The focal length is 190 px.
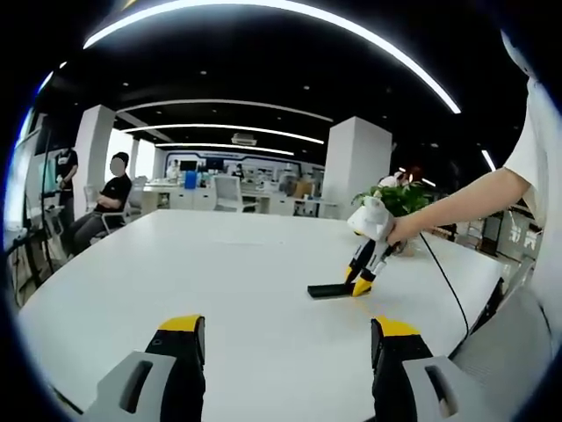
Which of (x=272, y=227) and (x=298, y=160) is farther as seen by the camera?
(x=298, y=160)

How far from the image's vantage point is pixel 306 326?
0.899ft

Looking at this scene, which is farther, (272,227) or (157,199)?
(157,199)

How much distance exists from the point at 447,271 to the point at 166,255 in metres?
0.995

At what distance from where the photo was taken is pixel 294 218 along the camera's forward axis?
1191mm

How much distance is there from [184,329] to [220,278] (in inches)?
12.54

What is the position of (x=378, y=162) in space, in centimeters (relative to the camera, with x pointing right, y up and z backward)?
(169.4, 125.1, -314.4)

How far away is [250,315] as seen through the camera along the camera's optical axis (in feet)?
0.933

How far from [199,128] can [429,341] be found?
610.5cm

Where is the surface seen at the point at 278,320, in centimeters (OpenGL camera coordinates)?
(-2.0, -15.5, -28.1)

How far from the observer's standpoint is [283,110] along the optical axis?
341.8cm

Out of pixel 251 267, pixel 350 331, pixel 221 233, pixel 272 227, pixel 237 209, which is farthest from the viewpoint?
pixel 237 209

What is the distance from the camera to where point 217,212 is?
108.5 cm

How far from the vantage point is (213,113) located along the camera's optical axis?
3.586 meters

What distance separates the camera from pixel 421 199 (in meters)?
0.685

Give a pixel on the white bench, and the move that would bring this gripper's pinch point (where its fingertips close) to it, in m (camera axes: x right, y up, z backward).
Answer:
(219,281), offset (-0.150, -0.067, -0.243)

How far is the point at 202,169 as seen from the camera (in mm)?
4896

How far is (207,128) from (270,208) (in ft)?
12.563
